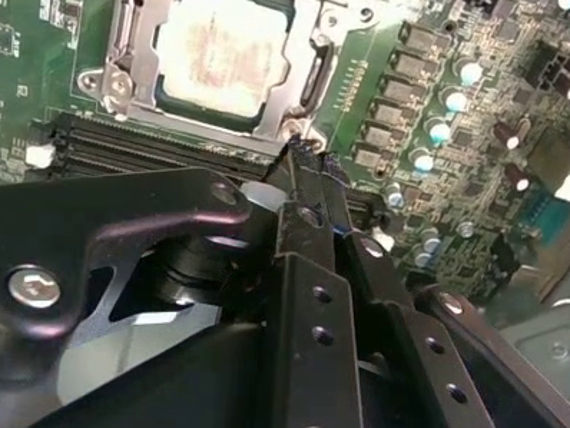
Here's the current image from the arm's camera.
Looking at this photo, would you say the spot at x=264, y=347 is nearer to the camera than the spot at x=216, y=102? -> yes
How much distance separates the camera from the spot at x=185, y=43, in centimeters? Round it. Number only. -> 21
need distance the spot at x=185, y=43 to the spot at x=159, y=245
[centimeters] Round it. Number only. -> 12
